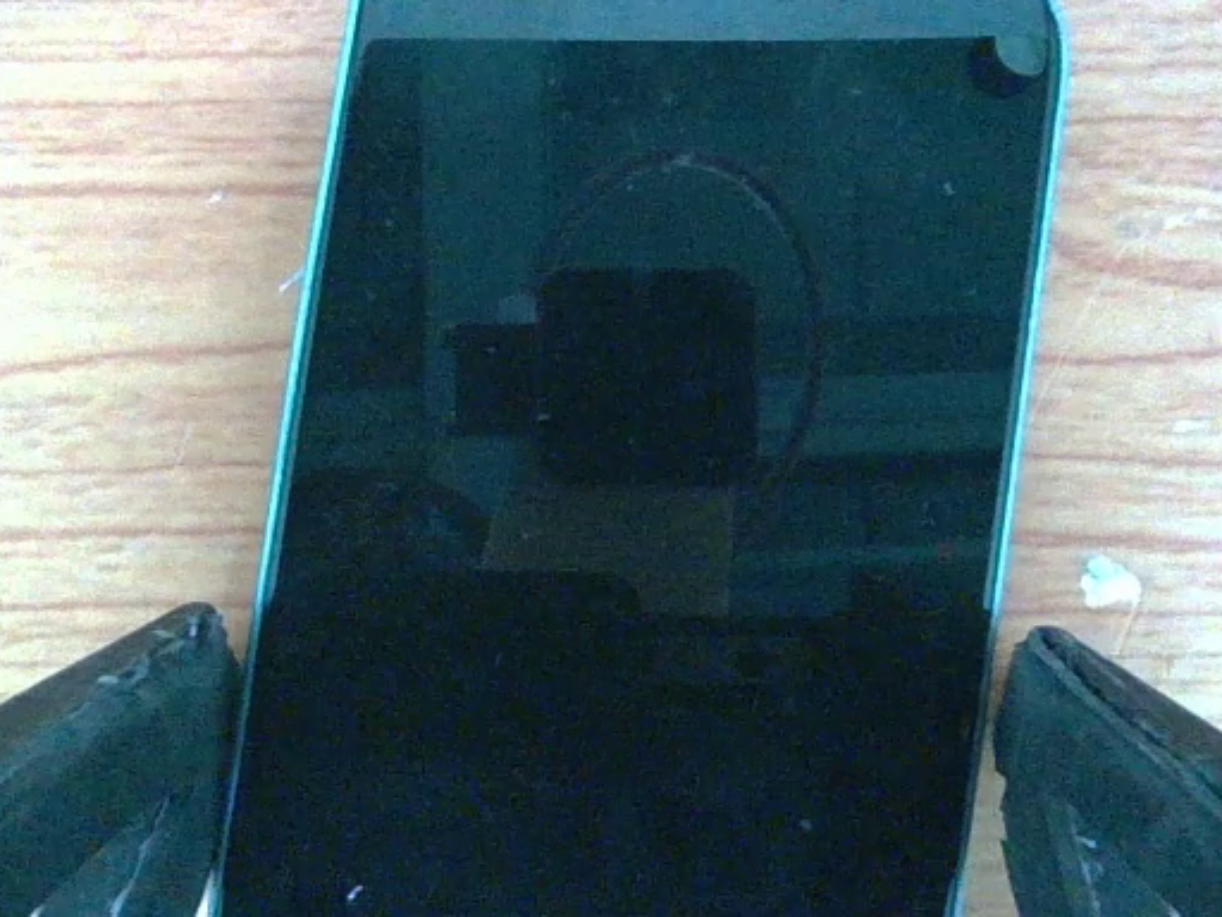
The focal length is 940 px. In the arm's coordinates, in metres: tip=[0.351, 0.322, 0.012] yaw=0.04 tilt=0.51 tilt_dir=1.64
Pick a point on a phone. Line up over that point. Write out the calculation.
Phone: pixel (647, 469)
Spot straight below the gripper: (626, 657)
Offset right in the image ≈ 0.003 m
Offset up in the image ≈ 0.020 m
Image right, in the arm's axes = (cos(yaw), sin(yaw)) = (cos(0.04), sin(0.04)) = (0.999, 0.040)
Image up, in the arm's axes = (-sin(yaw), cos(yaw)) = (-0.040, 0.999)
Move = offset right × image right + offset up × image up = 0.003 × (0.999, 0.040) + 0.020 × (-0.040, 0.999) = (0.002, 0.020) m
Target = tip + move = (0.351, 0.322) + (0.002, 0.020) = (0.353, 0.342) m
Length of the move = √(0.002² + 0.020²) = 0.02010 m
Lined up before the move (within 0.02 m)? 0.02010 ≥ 0.02, so no
